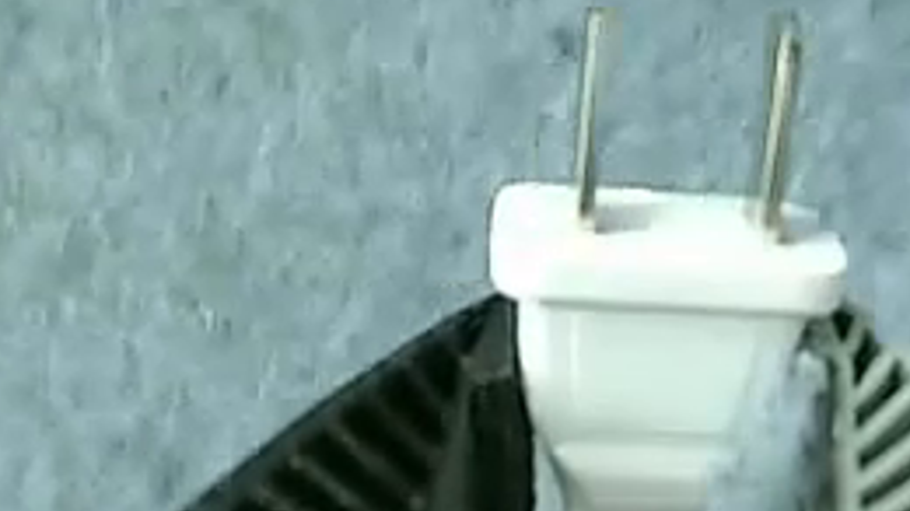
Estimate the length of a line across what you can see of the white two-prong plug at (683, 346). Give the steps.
Physical size ≈ 2.1 cm
Endpoints: (521, 371), (801, 328)
Apparent size = √((801 - 521)² + (371 - 328)²) = 283 px
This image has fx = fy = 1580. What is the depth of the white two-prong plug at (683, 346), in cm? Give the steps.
Depth = focal length · physical size / apparent size = 1580 · 2.1 / 283 = 11.7 cm
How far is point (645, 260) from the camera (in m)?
0.117
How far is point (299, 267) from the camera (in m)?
0.232
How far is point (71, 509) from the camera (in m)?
0.244
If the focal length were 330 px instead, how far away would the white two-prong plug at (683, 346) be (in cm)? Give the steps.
Depth = focal length · physical size / apparent size = 330 · 2.1 / 283 = 2.4 cm
